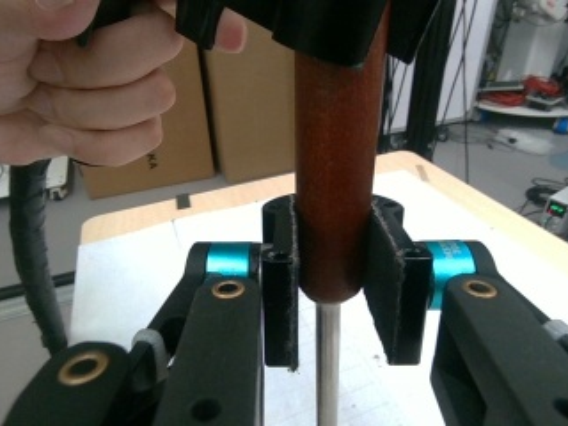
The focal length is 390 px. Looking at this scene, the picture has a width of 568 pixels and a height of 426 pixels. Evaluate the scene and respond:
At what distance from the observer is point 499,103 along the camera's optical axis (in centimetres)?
253.3

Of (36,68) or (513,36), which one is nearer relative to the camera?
(36,68)

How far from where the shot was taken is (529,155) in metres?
2.212

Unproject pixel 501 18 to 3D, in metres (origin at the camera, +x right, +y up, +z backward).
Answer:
(1.472, 1.318, -2.569)

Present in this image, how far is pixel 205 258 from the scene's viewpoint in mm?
82

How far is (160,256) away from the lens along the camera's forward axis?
47.6 cm

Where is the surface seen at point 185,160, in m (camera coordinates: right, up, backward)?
(-0.496, 0.264, -1.951)

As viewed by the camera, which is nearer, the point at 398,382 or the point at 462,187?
the point at 398,382

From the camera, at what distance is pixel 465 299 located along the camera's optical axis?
64mm

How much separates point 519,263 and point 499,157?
2052 millimetres

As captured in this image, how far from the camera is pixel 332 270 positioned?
9.7 cm

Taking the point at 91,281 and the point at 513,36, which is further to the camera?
the point at 513,36

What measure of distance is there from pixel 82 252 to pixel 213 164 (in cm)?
158.5

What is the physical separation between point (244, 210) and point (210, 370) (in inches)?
20.23

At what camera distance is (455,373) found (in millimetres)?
70

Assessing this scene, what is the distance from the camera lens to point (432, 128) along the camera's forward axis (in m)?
1.457

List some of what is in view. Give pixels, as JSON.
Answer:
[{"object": "thin metal shaft", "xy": [325, 364]}]

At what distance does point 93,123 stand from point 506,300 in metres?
0.158
